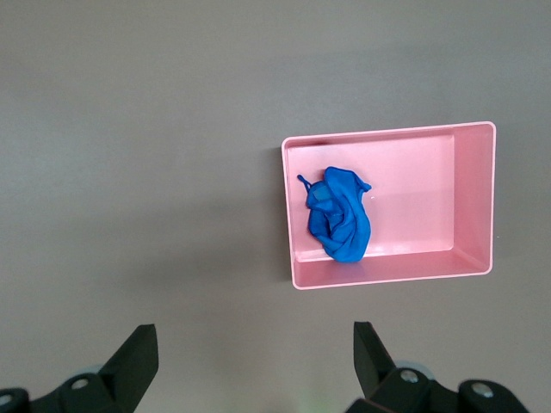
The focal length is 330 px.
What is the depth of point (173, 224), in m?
0.623
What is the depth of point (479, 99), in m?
0.582
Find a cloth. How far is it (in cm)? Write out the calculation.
Position in the image: (340, 215)
Edge pixels: (331, 166), (350, 262)
Apparent span = sqrt((350 - 331)**2 + (262 - 166)**2) = 98 px
Physical span ~ 17.7 cm
Depth = focal length * physical span / apparent span = 330 * 17.7 / 98 = 59.6 cm
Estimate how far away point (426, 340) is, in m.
0.661
